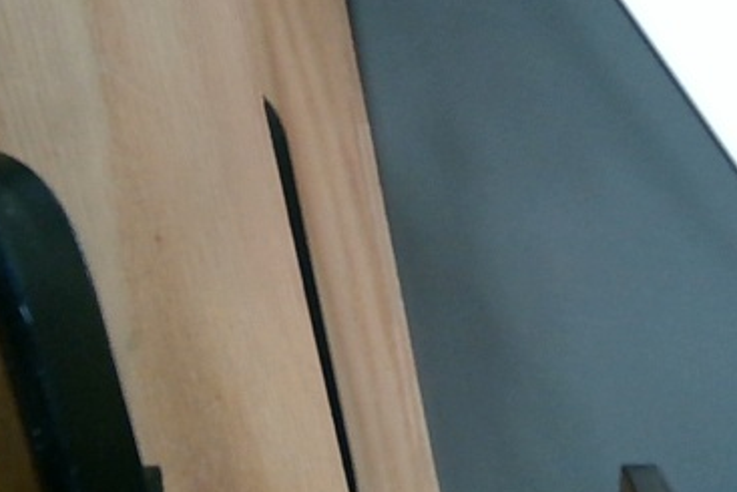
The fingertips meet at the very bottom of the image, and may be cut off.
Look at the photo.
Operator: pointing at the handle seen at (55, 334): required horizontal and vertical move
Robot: In the plane normal to the approach direction, the tool must move to align with the handle seen at (55, 334) by 43 mm to the left and 42 mm up.
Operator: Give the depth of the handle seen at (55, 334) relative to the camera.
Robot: The handle seen at (55, 334) is at a depth of 107 mm.
